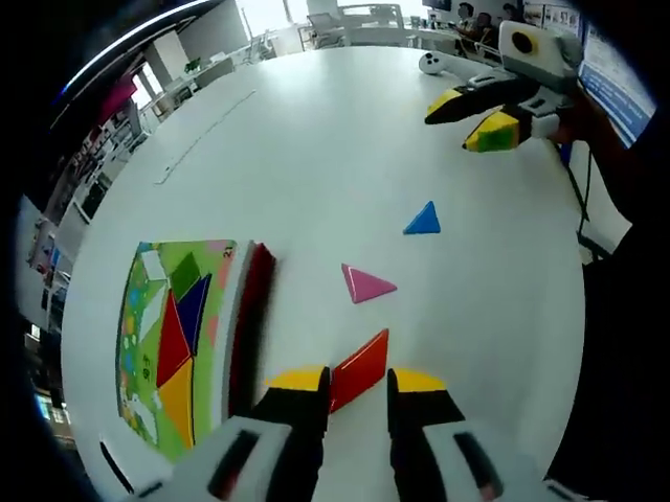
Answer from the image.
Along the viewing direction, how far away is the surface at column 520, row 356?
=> Its depth is about 115 mm.
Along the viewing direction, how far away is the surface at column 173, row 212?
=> Its depth is about 211 mm.
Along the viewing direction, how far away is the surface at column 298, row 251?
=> Its depth is about 165 mm.
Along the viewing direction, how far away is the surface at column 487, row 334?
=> Its depth is about 125 mm.
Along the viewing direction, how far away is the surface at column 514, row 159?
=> Its depth is about 184 mm.
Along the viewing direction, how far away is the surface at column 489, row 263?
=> Its depth is about 143 mm.
